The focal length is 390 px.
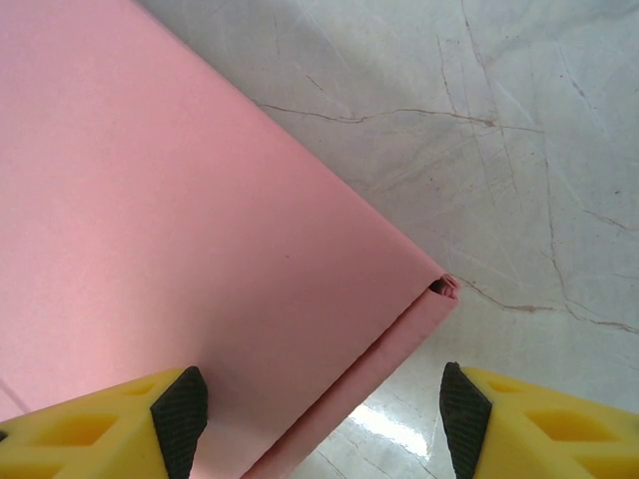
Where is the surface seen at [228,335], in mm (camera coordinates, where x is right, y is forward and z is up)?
(-19, 88, -21)

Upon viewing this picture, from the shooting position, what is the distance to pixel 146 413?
6.7 centimetres

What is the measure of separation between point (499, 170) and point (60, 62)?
116mm

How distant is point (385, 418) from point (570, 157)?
9.4cm

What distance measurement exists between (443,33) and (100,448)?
0.410 feet

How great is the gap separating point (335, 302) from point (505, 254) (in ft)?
0.192

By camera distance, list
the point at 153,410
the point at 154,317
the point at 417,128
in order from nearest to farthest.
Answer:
the point at 153,410, the point at 154,317, the point at 417,128

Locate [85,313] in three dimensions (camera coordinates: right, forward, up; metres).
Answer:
(-0.055, 0.094, -0.018)

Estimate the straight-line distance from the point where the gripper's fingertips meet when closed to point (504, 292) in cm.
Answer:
6.1

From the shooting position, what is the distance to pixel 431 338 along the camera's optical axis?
0.390 feet

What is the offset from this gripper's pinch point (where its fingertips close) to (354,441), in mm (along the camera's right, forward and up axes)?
(12, 34, -30)

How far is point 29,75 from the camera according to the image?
0.309 ft

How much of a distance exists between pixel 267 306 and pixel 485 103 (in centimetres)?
8.3

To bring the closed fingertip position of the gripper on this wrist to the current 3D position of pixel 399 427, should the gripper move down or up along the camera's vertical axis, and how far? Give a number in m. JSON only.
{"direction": "down", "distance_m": 0.024}

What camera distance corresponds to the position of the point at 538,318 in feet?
0.366

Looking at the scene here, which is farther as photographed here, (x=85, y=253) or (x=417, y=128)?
(x=417, y=128)

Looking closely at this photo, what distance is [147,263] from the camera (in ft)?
0.299

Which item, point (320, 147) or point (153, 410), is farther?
point (320, 147)

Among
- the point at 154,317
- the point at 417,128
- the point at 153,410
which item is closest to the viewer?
the point at 153,410

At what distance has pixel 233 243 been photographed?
0.288 feet

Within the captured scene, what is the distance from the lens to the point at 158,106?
0.088 m

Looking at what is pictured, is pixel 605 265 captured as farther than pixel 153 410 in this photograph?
Yes

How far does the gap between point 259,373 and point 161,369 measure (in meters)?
0.025

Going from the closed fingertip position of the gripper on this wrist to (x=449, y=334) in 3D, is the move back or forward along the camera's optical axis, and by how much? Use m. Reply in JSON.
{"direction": "forward", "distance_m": 0.025}

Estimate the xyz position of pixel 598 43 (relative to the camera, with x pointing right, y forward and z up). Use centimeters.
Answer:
(7.5, 10.2, 5.2)

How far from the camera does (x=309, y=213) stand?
85 mm

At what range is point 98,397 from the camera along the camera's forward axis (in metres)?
0.074
